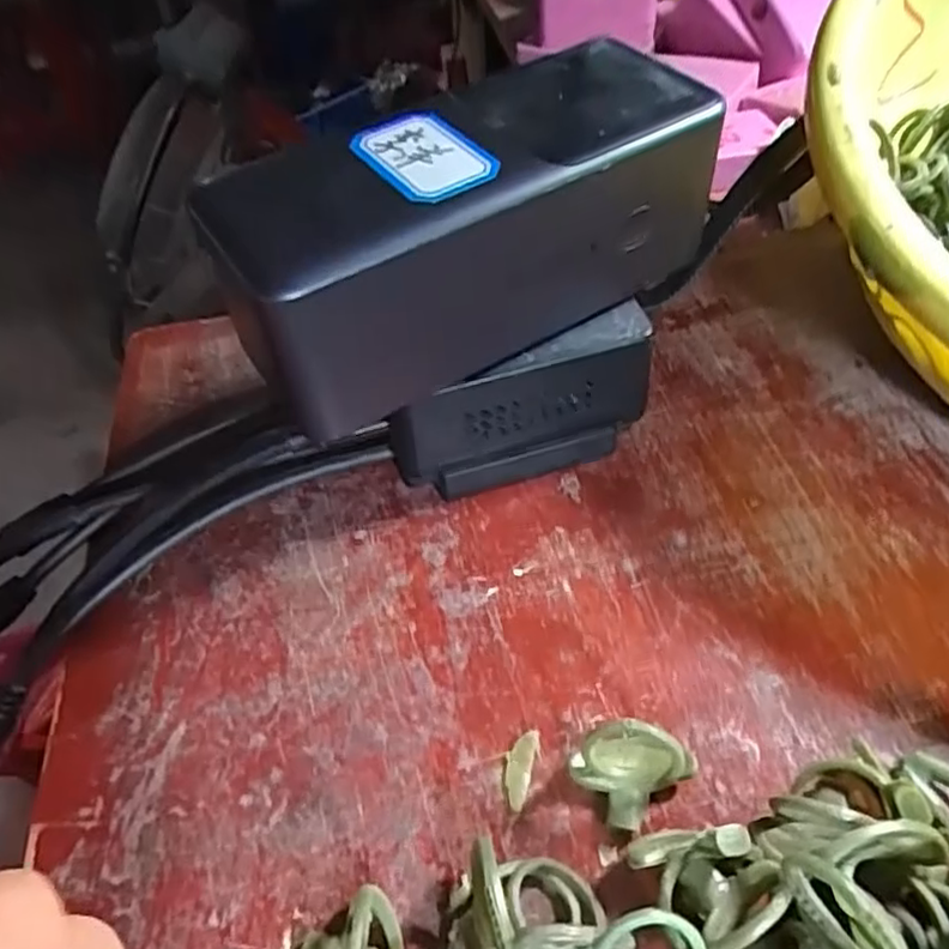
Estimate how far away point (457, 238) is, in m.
0.166
